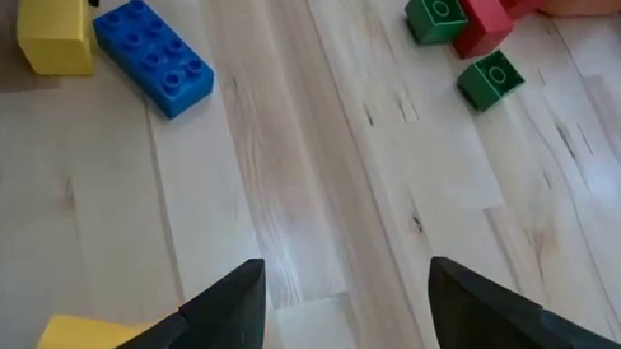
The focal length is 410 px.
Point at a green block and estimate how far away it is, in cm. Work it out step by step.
Position in the image: (435, 18)
Edges: (409, 27), (458, 3)
Span in pixels = √((458 − 409)² + (27 − 3)²) = 55 px
Physical span ≈ 4.0 cm
Depth = focal length × physical span ÷ span in pixels = 410 × 4.0 ÷ 55 = 29.8 cm
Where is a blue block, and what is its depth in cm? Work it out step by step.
Position in the image: (144, 46)
Edges: (111, 12), (198, 101)
Span in pixels = √((198 − 111)² + (101 − 12)²) = 124 px
Physical span ≈ 6.7 cm
Depth = focal length × physical span ÷ span in pixels = 410 × 6.7 ÷ 124 = 22.2 cm
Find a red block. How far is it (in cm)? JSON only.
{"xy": [490, 27], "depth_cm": 29.3}
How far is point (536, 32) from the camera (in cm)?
35.2
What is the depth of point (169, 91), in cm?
22.3
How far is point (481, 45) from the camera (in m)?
0.305
